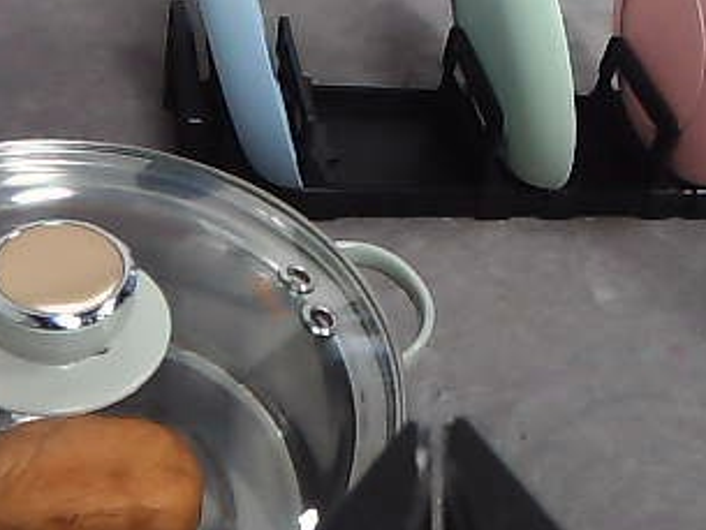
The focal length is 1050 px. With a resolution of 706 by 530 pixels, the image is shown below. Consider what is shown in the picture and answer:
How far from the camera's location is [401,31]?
83.7cm

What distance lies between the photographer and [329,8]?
843 mm

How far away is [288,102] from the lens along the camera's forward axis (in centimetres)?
67.2

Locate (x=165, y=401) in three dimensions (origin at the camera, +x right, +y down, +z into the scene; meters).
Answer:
(-0.084, 0.061, 0.491)

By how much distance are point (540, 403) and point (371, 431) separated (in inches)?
8.61

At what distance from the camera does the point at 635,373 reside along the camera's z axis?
2.030ft

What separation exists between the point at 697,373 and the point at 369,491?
56.1cm

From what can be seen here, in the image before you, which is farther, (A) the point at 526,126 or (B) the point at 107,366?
(A) the point at 526,126

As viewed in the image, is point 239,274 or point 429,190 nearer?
point 239,274

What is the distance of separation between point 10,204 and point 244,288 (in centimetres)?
10.1

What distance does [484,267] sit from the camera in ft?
2.172

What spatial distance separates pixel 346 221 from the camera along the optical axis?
66.9cm

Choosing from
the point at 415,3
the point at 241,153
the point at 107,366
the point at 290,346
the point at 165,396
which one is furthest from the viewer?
the point at 415,3

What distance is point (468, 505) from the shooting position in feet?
0.341

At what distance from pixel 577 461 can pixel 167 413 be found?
0.725 ft

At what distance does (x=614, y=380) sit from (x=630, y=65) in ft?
0.796

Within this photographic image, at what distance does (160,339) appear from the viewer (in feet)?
1.178

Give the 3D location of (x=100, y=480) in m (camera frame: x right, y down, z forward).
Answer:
(-0.090, 0.077, 0.396)

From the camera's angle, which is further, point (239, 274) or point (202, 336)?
point (202, 336)

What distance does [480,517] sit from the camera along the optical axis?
10.1cm

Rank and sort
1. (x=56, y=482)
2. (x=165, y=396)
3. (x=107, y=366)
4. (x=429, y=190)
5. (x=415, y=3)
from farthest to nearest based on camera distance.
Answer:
(x=415, y=3), (x=429, y=190), (x=165, y=396), (x=56, y=482), (x=107, y=366)

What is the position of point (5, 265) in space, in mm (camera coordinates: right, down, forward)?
(-107, 0, 338)

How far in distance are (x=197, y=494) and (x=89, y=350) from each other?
0.325 feet
